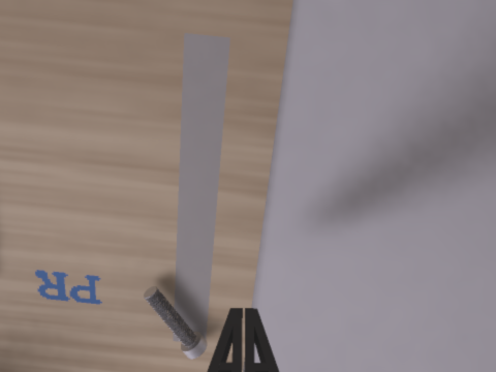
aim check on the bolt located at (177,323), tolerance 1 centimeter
No.

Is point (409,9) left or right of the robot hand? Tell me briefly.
To grasp point (409,9), the jaws have to slide right.

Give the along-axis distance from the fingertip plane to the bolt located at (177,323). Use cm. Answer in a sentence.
Measured along the approach axis, the fingertips are short of the bolt located at (177,323) by 1.8 centimeters.

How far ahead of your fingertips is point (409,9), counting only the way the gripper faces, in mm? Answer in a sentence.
Projected onto the approach axis, the distance from the fingertips to point (409,9) comes to 23 millimeters.

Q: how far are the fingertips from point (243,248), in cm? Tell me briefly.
The distance from the fingertips to point (243,248) is 2.5 centimeters.

